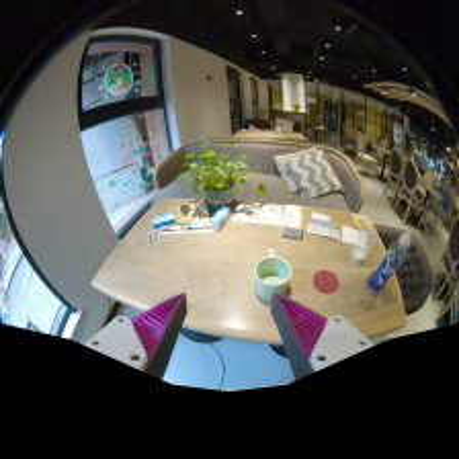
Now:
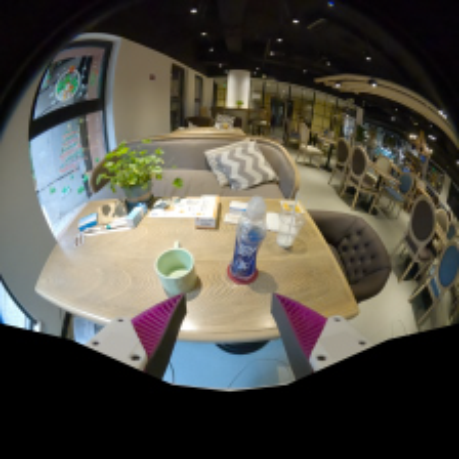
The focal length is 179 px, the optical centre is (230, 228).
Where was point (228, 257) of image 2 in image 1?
[313, 267]
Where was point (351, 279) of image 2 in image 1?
[403, 294]
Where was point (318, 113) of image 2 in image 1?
[370, 120]
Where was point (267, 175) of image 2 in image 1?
[334, 185]
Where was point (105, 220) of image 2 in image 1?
[184, 220]
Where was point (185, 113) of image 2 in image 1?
[244, 115]
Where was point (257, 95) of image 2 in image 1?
[311, 99]
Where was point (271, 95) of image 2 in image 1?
[324, 99]
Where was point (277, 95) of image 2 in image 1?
[330, 99]
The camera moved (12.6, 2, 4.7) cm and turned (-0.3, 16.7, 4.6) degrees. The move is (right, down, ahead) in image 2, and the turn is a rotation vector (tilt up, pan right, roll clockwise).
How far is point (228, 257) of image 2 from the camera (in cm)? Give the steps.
In image 1: (313, 267)
Lens distortion: too large to triangulate
Depth by eye ≈ 56.0 cm
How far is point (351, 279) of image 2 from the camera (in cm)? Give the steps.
In image 1: (403, 294)
Lens distortion: too large to triangulate
Depth by eye ≈ 80.9 cm
